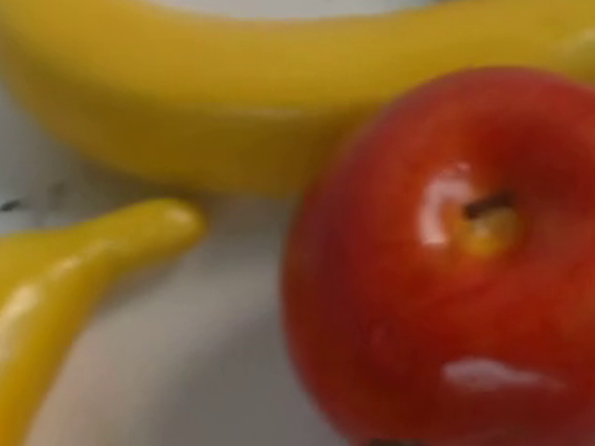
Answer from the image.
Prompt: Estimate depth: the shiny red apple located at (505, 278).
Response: 18.5 cm or so.

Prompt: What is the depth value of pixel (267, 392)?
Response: Depth: 25.5 cm.

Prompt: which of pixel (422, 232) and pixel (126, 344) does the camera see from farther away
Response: It would be pixel (126, 344).

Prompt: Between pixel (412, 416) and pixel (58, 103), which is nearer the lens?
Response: Pixel (412, 416) is nearer the lens.

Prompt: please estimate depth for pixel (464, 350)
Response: That's 18.2 cm.

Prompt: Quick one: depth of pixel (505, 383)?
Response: Maybe 18.1 cm.

